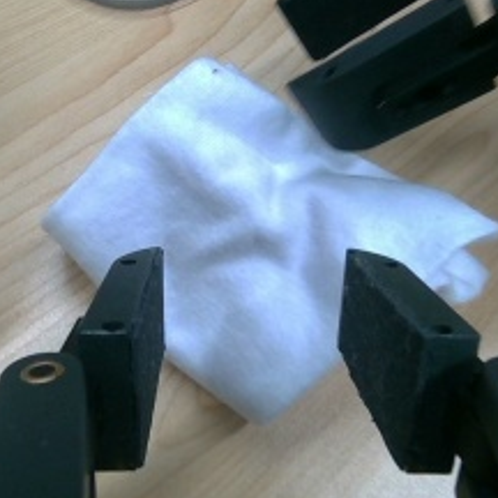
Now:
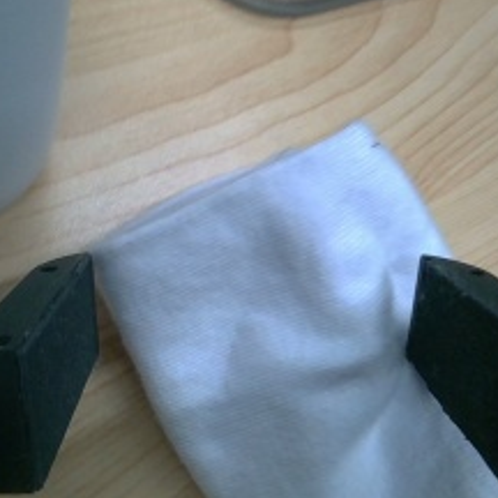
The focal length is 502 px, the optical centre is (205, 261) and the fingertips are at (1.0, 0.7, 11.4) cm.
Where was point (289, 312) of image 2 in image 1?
[194, 211]
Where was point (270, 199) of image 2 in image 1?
[146, 133]
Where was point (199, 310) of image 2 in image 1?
[132, 233]
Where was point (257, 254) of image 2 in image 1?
[155, 177]
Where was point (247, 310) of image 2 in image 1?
[167, 222]
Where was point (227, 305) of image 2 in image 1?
[151, 223]
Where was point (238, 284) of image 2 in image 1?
[152, 204]
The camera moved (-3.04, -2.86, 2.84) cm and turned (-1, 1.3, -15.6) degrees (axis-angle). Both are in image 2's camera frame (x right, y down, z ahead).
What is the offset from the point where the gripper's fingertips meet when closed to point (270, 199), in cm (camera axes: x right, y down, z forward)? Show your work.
Same point in image 1: (146, 133)
Lens distortion: small
With the camera's turn undone = (146, 133) rotated by (1, -1.3, 15.6) degrees = (172, 111)
Parallax in x = 172 - 270 = -98 px
Pixels from centre = 172 - 205 = -33 px
Depth = (focal length × move right - pixels from centre × move ahead) / parallax = (502 × (-3.04) - (-33) × 2.84) / (-98) = (-1526.08 - (-93.72)) / (-98) = -1432.36 / (-98) = 14.6 cm
Right of the camera = (x - centre x) × depth / focal length = (270 - 205) × 14.6 / 502 = 1.9 cm
Down from the camera = (y - centre y) × depth / focal length = (199 - 261) × 14.6 / 502 = -1.8 cm
From the fingertips = (right, down, depth) - fingertips = (1.9, -1.8, 14.6) - (1.0, 0.7, 11.4) = (0.9, -2.5, 3.2) cm
Between the fingers? no
